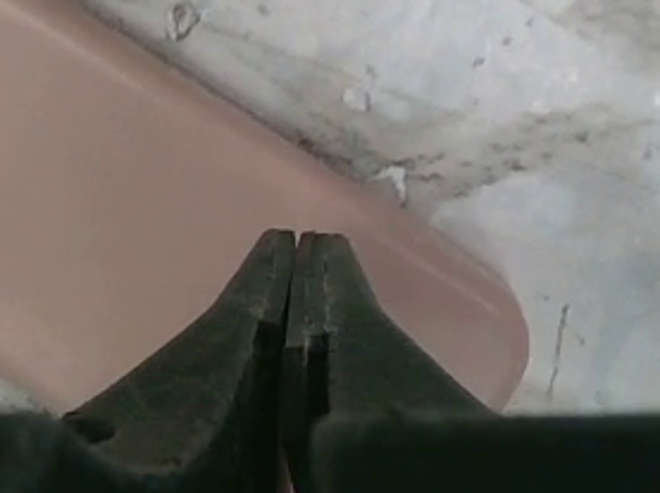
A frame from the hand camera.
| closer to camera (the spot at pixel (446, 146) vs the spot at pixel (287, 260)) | spot at pixel (287, 260) |
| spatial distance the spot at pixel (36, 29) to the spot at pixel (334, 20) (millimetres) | 62 |
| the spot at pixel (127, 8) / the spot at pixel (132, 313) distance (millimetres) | 66 |
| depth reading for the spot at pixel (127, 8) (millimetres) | 200 |
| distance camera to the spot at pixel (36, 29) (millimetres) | 176 |
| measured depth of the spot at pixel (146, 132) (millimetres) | 181 |
